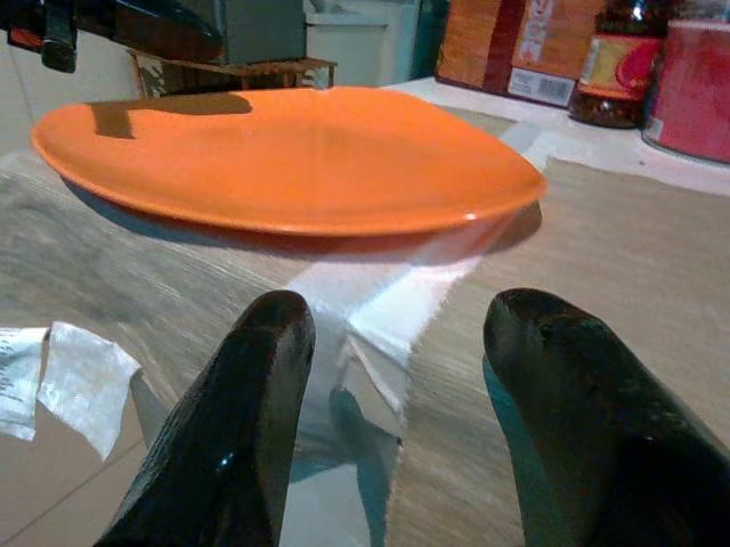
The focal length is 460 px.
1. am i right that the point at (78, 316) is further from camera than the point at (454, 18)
no
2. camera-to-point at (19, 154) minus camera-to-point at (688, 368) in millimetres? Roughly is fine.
98 millimetres
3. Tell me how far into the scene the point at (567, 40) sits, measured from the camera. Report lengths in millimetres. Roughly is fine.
443 millimetres
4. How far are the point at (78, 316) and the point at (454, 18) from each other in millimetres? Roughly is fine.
472 millimetres
